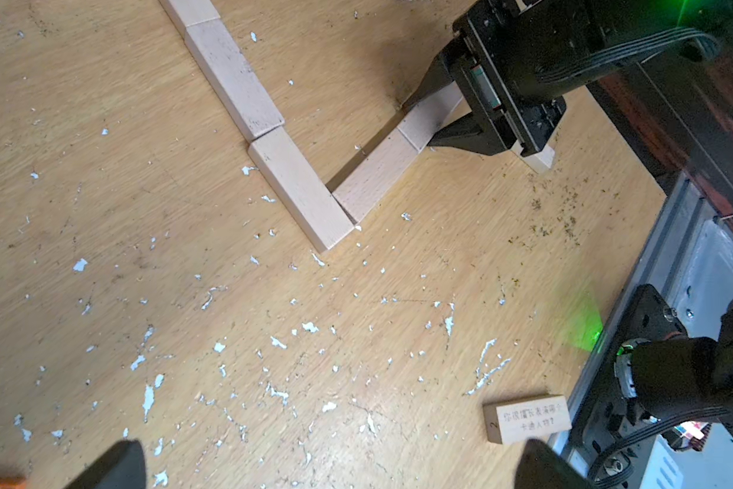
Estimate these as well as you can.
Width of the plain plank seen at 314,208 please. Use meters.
About 0.031 m.
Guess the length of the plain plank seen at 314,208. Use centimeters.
About 9.0 cm.
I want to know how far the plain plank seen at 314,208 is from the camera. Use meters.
About 0.285 m.
